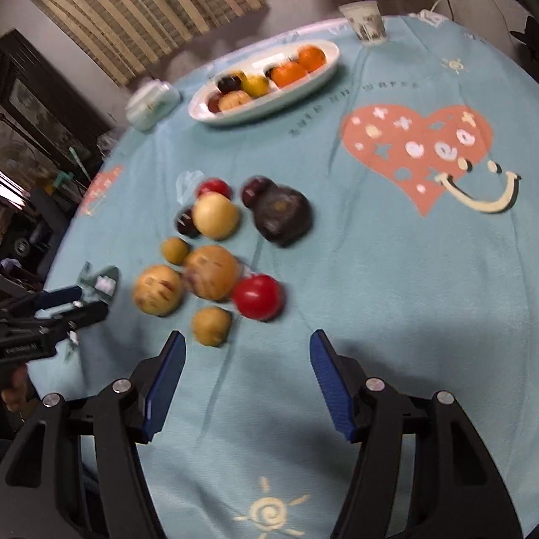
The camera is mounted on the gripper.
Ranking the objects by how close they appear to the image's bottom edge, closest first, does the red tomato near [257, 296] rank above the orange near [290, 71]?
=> yes
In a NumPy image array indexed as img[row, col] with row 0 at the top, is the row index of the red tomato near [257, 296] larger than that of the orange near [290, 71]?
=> yes
